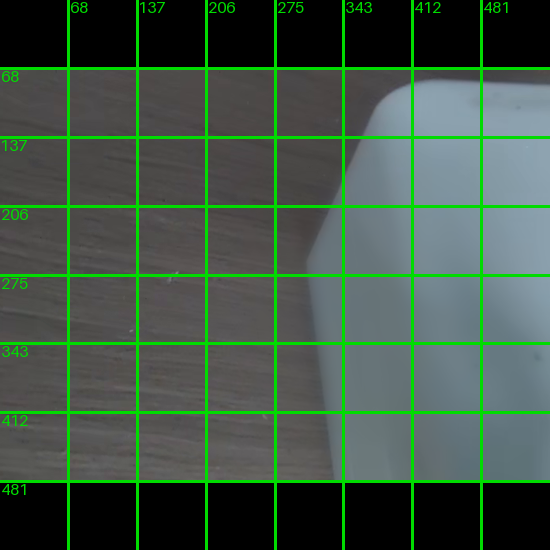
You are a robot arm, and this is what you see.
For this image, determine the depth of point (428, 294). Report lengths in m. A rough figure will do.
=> approx. 0.12 meters
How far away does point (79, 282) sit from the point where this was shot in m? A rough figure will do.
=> approx. 0.28 meters
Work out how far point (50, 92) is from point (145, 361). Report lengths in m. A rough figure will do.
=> approx. 0.14 meters
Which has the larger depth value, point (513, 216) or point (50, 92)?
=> point (50, 92)
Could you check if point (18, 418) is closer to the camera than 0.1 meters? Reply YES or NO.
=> NO
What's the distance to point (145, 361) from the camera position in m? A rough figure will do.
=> approx. 0.27 meters
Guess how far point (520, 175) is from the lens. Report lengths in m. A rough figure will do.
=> approx. 0.12 meters
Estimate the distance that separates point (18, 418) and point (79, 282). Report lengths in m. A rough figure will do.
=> approx. 0.06 meters
